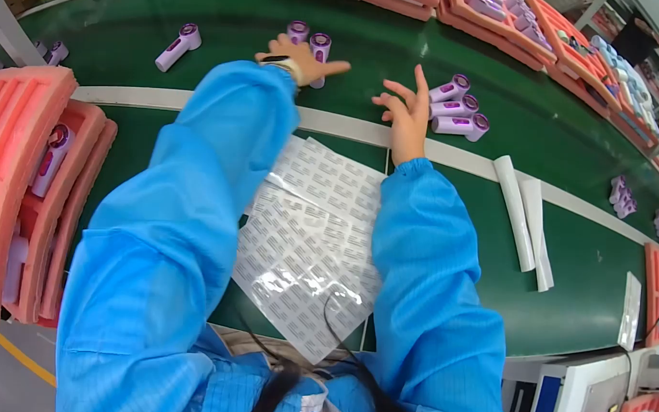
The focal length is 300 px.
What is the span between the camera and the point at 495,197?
45.3cm

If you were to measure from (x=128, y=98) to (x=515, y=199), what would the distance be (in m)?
0.684

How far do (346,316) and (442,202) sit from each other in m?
0.191

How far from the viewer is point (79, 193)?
1.021 ft

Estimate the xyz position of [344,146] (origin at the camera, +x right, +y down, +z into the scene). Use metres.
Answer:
(0.023, -0.088, 0.436)

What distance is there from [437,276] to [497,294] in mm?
200

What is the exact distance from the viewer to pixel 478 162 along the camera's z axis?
1.528 feet

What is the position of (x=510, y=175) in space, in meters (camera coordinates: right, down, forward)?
(0.310, -0.054, 0.438)

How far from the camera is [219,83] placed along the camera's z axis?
31.0 centimetres

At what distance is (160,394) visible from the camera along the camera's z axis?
0.417ft

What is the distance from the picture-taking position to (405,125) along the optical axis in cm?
37.6

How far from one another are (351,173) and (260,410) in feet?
1.045

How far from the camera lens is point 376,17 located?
585 mm

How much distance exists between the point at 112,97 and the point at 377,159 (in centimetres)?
47.4

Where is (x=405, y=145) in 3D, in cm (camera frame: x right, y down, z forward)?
(10.1, -8.0, 38.0)

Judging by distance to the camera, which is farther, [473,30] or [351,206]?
[473,30]

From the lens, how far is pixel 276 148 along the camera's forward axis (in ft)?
1.145

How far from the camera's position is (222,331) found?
439 millimetres

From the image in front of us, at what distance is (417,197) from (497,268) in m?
0.215
